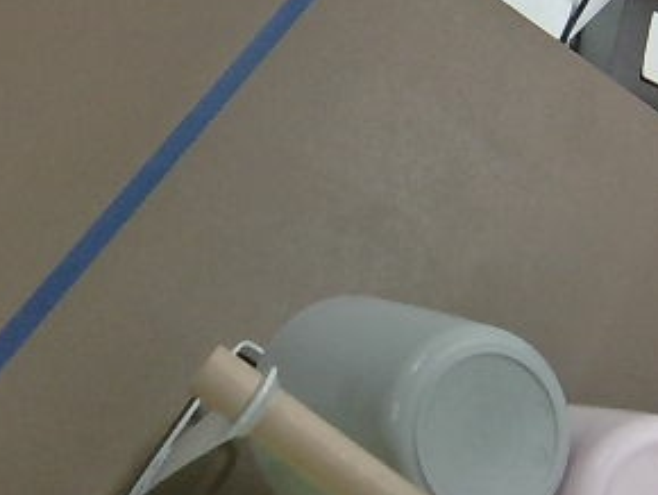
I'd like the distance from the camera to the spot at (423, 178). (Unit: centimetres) 48.7 cm from the camera.
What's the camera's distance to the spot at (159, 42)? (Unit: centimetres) The depth is 46.8 cm.
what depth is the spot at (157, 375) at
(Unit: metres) 0.419 m or so.
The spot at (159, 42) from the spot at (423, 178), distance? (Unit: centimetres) Roughly 13.6 cm in a straight line.
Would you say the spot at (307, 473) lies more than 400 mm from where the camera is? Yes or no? No
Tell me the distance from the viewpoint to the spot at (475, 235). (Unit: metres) It's about 0.485 m away.
